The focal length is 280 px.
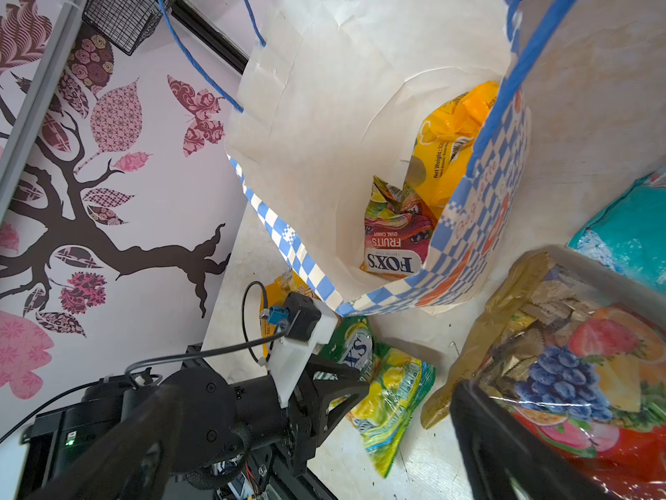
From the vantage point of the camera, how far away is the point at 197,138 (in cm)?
68.6

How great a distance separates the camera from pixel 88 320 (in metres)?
0.573

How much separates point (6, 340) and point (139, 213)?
312 mm

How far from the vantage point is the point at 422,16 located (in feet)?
0.976

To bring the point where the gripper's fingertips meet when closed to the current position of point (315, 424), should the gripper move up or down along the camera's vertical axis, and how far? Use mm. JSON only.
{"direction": "down", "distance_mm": 105}

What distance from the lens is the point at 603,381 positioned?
0.699 ft

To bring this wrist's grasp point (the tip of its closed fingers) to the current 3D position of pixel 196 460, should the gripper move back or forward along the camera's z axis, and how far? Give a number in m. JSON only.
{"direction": "forward", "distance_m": 0.082}

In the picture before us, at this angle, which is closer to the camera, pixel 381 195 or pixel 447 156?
pixel 447 156

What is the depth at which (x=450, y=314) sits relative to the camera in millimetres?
369

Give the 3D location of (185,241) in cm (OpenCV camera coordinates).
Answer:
(-38.2, -2.0, 70.0)

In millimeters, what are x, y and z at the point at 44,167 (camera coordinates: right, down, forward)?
(-543, -144, 489)

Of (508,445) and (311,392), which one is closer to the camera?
(508,445)

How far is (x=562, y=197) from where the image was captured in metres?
0.327

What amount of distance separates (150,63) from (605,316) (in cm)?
83.7

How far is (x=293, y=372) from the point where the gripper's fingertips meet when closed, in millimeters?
176

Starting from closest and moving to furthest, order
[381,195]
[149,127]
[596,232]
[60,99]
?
[596,232] → [381,195] → [60,99] → [149,127]

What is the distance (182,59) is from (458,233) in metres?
0.763

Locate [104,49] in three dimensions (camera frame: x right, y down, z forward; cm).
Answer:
(-46.1, -37.5, 52.3)

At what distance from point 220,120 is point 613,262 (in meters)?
0.791

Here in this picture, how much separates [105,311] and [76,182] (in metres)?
0.262

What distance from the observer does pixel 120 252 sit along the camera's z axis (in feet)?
1.965

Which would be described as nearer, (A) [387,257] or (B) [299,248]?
(B) [299,248]

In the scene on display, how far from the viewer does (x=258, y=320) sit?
0.599m

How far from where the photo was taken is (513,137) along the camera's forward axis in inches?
6.75

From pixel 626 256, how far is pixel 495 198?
0.540 ft

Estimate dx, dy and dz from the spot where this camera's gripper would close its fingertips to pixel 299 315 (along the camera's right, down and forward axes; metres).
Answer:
(-0.026, 0.007, 0.154)

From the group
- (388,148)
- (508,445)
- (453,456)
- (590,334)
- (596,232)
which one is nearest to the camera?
(508,445)
